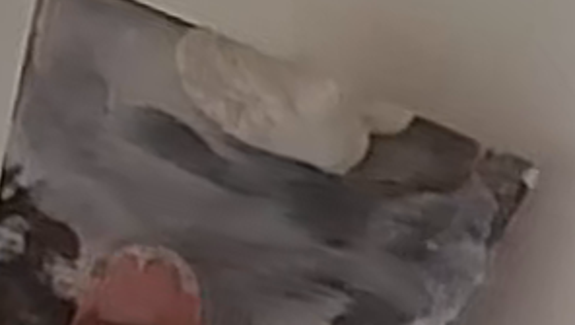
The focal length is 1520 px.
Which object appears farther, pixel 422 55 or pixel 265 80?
pixel 422 55

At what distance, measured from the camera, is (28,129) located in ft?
1.02

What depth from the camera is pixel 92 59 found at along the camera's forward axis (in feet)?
1.04

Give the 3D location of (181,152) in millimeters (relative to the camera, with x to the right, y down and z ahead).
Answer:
(-22, -2, 318)

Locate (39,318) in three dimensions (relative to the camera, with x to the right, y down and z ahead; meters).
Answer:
(-0.050, 0.032, 0.309)

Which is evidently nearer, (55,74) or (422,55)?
(55,74)

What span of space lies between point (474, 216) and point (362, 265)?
0.085ft

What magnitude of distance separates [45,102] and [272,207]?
51mm

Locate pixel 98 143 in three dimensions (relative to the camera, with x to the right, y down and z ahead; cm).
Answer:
(-3.9, -0.4, 31.6)

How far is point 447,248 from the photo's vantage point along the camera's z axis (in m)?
0.32

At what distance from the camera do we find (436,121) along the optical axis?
32.3cm

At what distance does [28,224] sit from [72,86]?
1.19 inches

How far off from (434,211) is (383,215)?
0.01 m

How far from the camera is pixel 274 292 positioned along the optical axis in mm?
317

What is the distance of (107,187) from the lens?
0.32 m

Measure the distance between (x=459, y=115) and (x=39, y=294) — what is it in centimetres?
9.6

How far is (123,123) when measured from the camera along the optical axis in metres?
0.32

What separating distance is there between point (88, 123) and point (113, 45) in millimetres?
17

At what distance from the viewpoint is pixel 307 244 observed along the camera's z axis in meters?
0.32

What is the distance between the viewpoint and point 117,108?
0.32 metres
